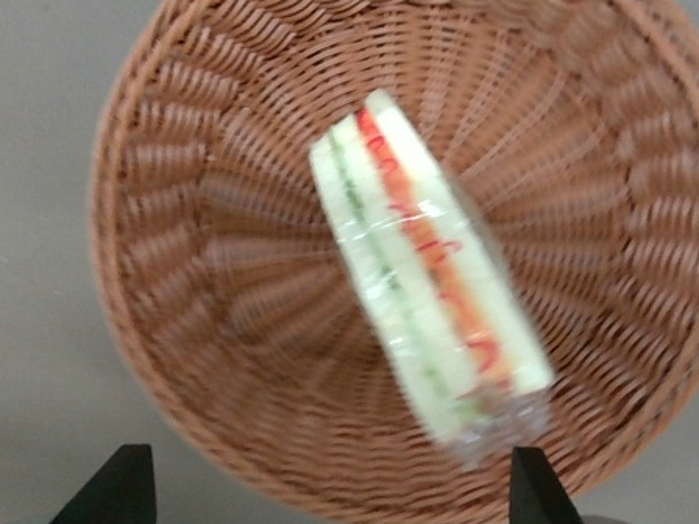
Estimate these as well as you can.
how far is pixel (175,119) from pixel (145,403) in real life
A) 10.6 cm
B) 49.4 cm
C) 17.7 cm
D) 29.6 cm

C

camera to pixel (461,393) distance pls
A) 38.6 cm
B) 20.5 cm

B

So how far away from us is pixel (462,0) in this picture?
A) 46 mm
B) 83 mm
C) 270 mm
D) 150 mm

C

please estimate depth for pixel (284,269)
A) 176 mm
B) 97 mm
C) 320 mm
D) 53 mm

C

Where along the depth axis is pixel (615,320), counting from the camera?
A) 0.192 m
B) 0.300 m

B

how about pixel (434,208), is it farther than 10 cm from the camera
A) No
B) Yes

B

